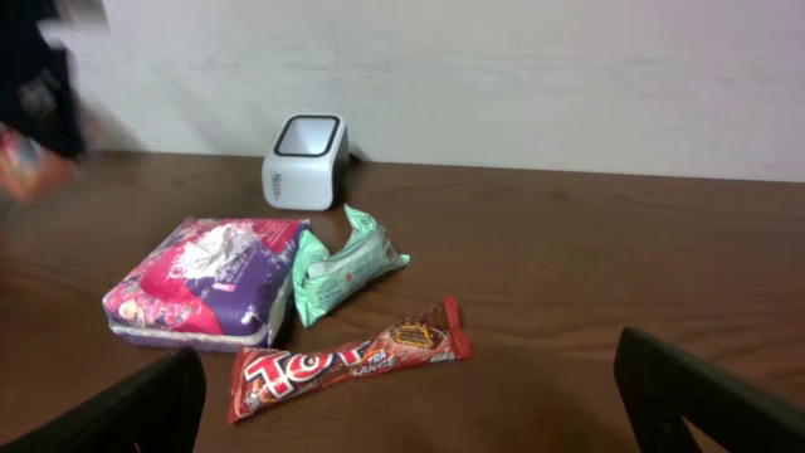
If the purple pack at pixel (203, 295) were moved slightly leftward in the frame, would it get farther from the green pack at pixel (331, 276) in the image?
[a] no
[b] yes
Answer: b
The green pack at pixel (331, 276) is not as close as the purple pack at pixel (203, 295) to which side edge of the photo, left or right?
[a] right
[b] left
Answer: b
